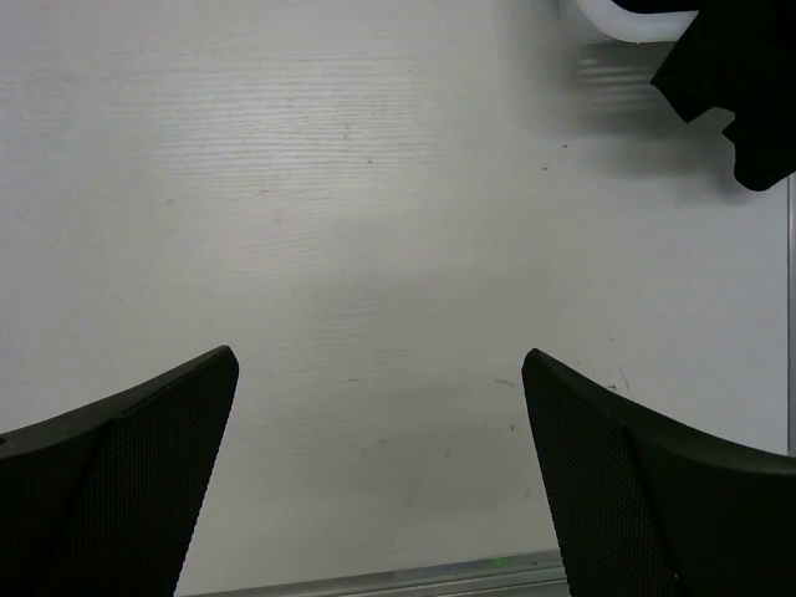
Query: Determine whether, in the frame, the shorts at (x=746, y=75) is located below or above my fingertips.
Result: Above.
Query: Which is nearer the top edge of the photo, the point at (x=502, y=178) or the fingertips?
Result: The point at (x=502, y=178).
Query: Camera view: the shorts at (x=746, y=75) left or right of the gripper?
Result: Right.
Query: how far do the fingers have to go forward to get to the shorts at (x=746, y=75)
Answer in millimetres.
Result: 175 mm.
